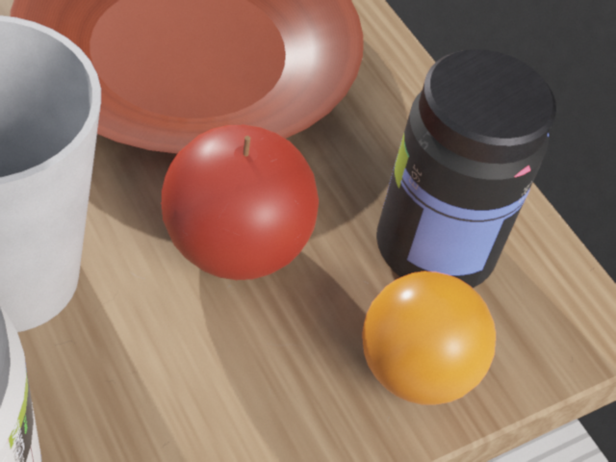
Operator: distance camera the spot at column 323, row 192
Roughly is fine.
Robot: about 53 centimetres
Operator: What's the depth of the ball at column 428, row 338 in this frame? Roughly is fine.
Robot: about 42 centimetres
Operator: What's the distance to the jar at column 465, row 166 from the camera position? Roughly is fine.
Robot: about 43 centimetres
Operator: What's the depth to the spot at column 544, row 180? Roughly is fine.
Robot: about 116 centimetres
Operator: From this vantage point, how far off is the spot at column 535, row 39? Roughly is fine.
Robot: about 110 centimetres
Operator: Is the spot at column 295, row 193 set back farther from the camera than the spot at column 377, row 166? True or false?
Robot: false
Operator: How far is the spot at column 113, row 312 from where the picture was taken? Roughly is fine.
Robot: about 47 centimetres
